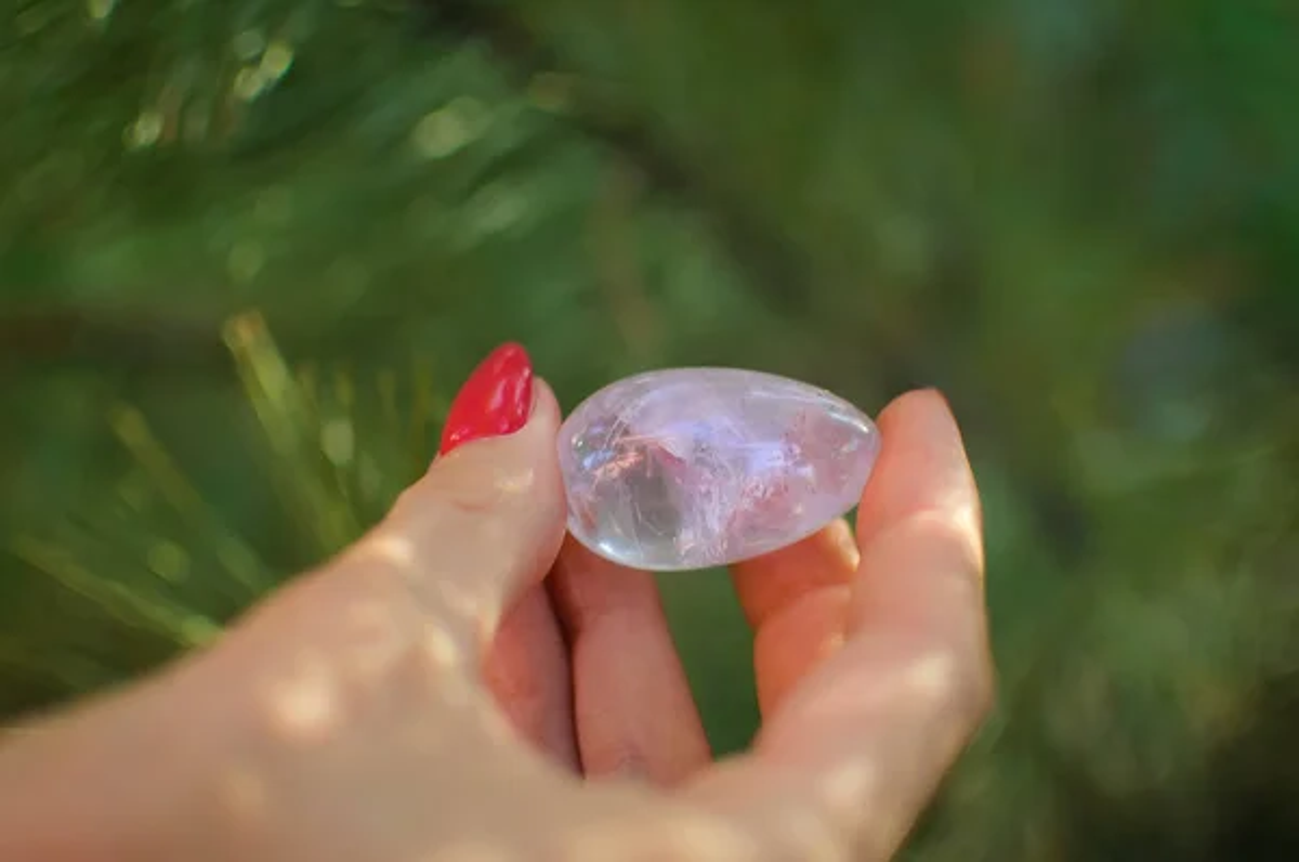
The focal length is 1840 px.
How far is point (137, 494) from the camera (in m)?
0.277
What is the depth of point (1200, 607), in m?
0.269
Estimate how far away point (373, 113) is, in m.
0.253
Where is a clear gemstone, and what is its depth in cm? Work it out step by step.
Location: (709, 466)
Endpoints: (563, 479), (877, 449)
Size in the image = √((877 - 563)² + (479 - 449)²) = 315 px
Actual size ≈ 4.2 cm
Depth = focal length · actual size / size in the image = 1840 · 4.2 / 315 = 24.5 cm
